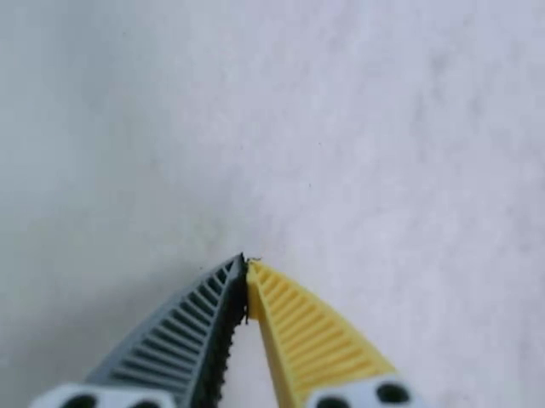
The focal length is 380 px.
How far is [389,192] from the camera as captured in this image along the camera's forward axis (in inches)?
5.80

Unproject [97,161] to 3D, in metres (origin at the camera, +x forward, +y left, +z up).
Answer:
(0.149, 0.068, 0.017)

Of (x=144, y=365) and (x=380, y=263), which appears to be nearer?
(x=144, y=365)

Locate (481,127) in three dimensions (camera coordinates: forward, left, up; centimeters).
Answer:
(15.1, -8.1, 3.1)

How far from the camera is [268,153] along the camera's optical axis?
0.15 metres

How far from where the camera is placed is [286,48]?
157mm

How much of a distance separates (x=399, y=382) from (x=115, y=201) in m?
0.12

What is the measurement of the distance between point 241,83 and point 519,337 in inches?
5.56

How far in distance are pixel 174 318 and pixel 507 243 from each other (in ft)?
0.40

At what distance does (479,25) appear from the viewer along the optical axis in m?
0.16

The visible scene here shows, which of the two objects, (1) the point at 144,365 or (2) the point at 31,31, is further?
(2) the point at 31,31

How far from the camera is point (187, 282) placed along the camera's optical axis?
0.14 meters

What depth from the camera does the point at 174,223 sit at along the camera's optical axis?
0.14 metres

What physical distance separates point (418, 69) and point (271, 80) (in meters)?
0.06

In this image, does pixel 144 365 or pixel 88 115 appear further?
pixel 88 115

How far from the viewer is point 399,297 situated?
14.1cm

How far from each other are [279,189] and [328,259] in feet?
0.11

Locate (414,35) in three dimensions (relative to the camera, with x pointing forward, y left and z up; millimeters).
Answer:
(158, -57, 70)

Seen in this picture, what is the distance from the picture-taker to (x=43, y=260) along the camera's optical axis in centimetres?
14.3

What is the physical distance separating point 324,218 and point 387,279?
3.2cm

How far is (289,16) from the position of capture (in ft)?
0.52
